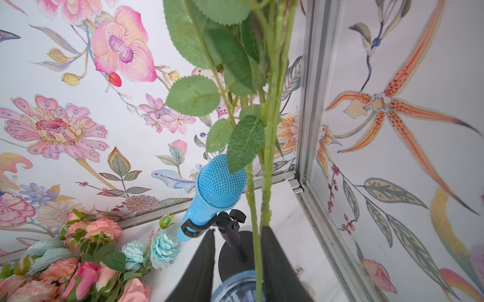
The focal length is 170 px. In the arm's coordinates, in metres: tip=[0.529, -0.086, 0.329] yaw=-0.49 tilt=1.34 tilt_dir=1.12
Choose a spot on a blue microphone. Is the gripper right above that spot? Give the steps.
Blue microphone: at (219, 186)
Going straight down, the gripper lands at: (256, 287)
Error right in the image ≈ -0.021 m
Error up in the image ≈ 0.056 m
Image right, in the arm's axes = (cos(yaw), sin(yaw)) = (cos(-0.49), sin(-0.49)) = (0.882, -0.471)
Image up, in the arm's axes = (-sin(yaw), cos(yaw)) = (0.471, 0.882)
Move = error right × image right + error up × image up = -0.021 × (0.882, -0.471) + 0.056 × (0.471, 0.882) = (0.008, 0.059) m
New position = tip + move = (0.529, -0.086) + (0.008, 0.059) = (0.537, -0.027) m
Distance to move = √(0.008² + 0.059²) = 0.060 m
Lined up (within 0.02 m)? 0.060 ≥ 0.02, so no
